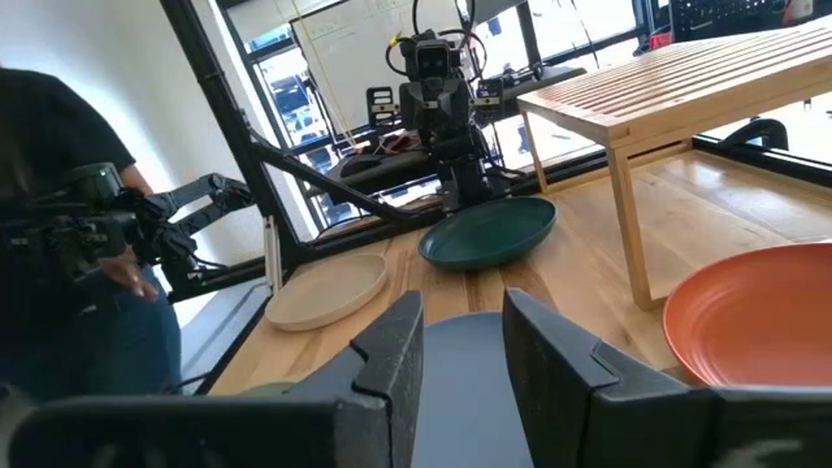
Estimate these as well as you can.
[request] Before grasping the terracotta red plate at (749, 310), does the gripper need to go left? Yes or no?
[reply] no
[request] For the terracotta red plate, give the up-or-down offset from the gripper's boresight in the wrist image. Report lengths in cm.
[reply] down 10.9
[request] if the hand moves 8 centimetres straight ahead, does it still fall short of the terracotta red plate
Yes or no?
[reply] yes
